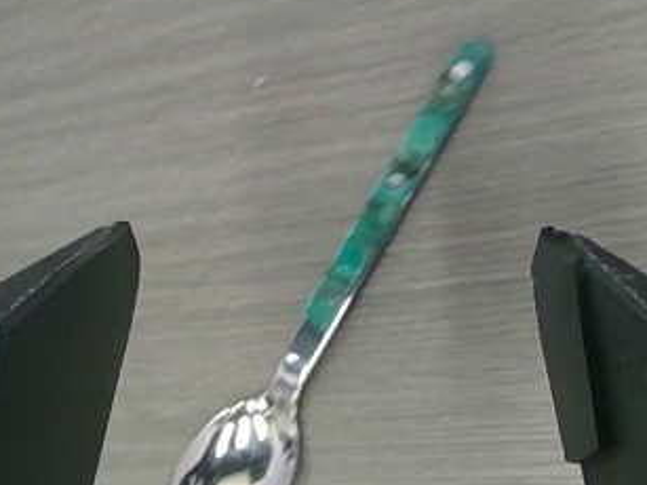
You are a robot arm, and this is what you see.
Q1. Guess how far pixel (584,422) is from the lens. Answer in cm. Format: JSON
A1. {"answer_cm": 12.9}

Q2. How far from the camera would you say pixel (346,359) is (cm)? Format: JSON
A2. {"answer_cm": 30.6}

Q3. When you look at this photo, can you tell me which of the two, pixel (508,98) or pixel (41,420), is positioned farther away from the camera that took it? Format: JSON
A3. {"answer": "pixel (508,98)"}

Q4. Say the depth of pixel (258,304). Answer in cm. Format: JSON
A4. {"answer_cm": 32.3}

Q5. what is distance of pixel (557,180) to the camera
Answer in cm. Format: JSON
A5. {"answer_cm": 27.6}

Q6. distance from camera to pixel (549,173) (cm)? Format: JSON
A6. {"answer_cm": 27.8}

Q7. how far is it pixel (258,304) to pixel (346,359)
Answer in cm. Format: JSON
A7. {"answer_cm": 4.2}

